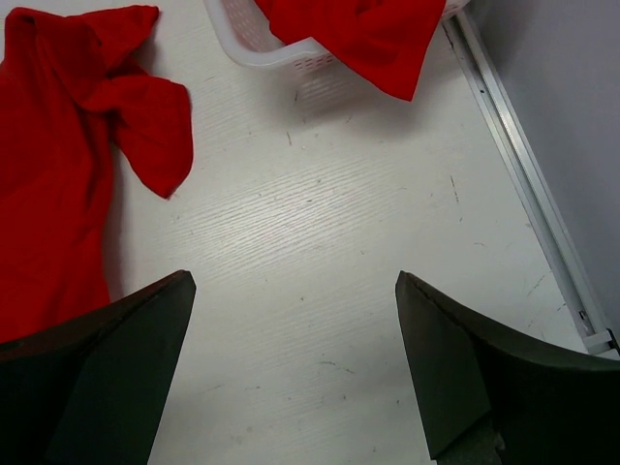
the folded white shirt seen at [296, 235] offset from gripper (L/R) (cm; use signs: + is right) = Not visible.
pixel of the shirt = [68, 145]
